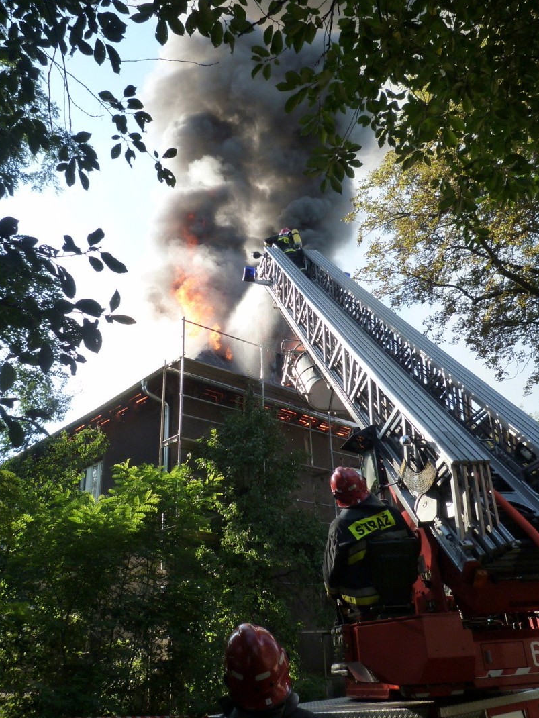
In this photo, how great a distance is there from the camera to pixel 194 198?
24.9 m

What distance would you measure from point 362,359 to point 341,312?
2.29 m

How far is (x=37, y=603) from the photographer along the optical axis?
640 centimetres

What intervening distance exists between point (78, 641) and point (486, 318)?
9.48 metres

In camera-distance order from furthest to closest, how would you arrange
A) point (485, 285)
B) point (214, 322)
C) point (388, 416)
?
point (214, 322) > point (485, 285) > point (388, 416)

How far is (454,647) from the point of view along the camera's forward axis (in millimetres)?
3719

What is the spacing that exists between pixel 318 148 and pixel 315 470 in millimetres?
10329

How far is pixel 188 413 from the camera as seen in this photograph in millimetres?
12544

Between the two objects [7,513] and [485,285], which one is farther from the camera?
[485,285]

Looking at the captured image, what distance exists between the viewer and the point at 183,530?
7611 millimetres

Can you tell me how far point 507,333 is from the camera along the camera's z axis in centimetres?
1231

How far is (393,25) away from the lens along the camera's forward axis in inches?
164

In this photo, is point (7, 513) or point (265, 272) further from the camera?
point (265, 272)

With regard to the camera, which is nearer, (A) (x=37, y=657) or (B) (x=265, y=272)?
(A) (x=37, y=657)

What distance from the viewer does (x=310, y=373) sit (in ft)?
32.7

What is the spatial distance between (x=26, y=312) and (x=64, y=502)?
193 inches

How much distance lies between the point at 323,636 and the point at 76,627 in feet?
21.2

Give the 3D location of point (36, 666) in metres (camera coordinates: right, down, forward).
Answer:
(-2.46, 3.26, 6.16)

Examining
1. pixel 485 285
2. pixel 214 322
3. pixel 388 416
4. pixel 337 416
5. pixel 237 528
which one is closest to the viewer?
pixel 388 416

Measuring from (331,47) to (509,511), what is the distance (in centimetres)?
364

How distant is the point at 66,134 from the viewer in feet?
12.2

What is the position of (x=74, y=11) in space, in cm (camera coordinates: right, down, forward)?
(-111, -198, 333)

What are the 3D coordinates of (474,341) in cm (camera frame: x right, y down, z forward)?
(441, -38, 1266)
